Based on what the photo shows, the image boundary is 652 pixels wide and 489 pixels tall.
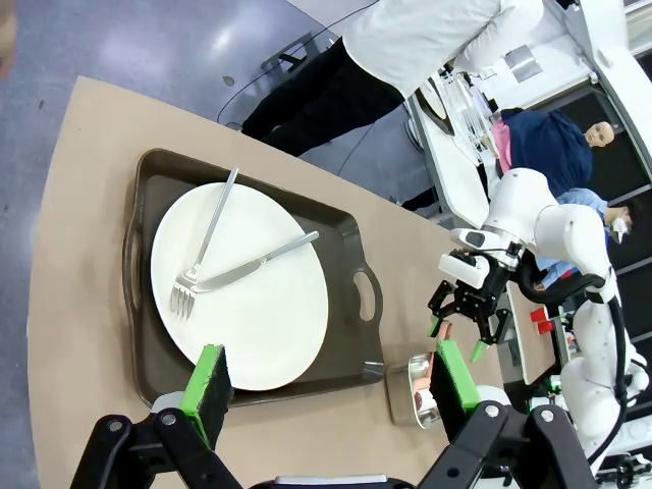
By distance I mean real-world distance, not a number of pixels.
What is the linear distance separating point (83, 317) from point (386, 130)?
3.276 meters

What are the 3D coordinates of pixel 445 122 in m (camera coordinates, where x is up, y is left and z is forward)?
(0.556, -0.525, 1.495)

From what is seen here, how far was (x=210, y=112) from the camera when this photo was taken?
66.51 inches

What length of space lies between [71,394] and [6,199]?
1.054 m

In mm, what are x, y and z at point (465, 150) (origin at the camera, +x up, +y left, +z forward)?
(483, -674, 1660)

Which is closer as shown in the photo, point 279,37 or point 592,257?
point 592,257

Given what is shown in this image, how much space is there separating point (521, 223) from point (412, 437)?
0.421m

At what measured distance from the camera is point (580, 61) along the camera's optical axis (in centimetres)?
326.2

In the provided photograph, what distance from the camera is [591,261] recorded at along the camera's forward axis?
0.468 metres

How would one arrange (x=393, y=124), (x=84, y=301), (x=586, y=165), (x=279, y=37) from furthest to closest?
(x=393, y=124)
(x=279, y=37)
(x=586, y=165)
(x=84, y=301)

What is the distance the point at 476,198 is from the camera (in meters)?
1.550

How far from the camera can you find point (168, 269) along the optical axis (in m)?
0.364

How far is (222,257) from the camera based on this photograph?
0.428 meters

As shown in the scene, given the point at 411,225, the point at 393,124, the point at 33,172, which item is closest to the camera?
the point at 411,225

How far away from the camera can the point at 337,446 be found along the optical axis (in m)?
0.469

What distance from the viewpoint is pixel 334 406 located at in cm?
49.4

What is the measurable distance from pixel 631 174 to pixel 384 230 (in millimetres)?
4024

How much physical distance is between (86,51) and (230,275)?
153.5 cm

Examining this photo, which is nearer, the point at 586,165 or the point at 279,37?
the point at 586,165

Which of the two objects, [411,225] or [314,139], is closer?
[411,225]

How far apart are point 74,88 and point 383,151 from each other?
9.492ft

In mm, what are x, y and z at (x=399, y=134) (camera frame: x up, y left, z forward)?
(1131, -729, 3468)

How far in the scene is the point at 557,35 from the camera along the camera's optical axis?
11.028 ft
